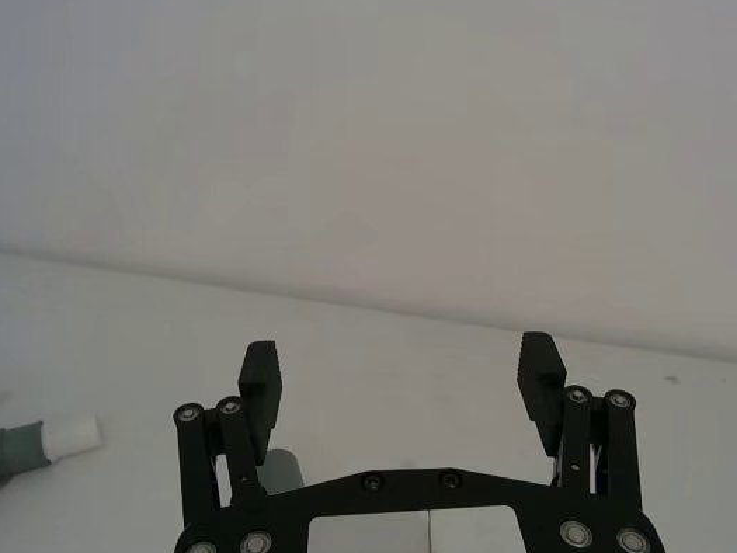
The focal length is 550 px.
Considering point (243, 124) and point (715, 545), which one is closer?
point (715, 545)

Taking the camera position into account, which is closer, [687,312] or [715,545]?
[715,545]

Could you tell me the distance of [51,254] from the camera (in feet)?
1.556

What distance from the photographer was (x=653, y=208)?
0.371 metres

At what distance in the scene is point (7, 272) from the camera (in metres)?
0.451

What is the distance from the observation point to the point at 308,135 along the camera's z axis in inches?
15.76

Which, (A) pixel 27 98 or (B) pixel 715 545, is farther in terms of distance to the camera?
(A) pixel 27 98

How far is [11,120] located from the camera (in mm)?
431

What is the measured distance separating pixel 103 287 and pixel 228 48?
20.8 cm

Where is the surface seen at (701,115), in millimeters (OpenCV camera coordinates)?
(205, -99, 337)

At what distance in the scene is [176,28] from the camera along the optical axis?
14.91 inches

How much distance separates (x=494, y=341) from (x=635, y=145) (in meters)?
0.166

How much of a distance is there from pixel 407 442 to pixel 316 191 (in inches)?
7.89

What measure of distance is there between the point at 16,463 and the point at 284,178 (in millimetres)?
251

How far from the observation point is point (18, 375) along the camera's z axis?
0.353 m

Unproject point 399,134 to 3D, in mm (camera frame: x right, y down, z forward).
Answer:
(21, -98, 385)

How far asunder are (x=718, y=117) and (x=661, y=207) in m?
0.063

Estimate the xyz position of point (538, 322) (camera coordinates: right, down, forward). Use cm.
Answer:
(13.5, 3.7, 43.5)

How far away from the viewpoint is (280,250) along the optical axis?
45.5 centimetres

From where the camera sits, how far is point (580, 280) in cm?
40.9

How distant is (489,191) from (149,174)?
0.851 ft
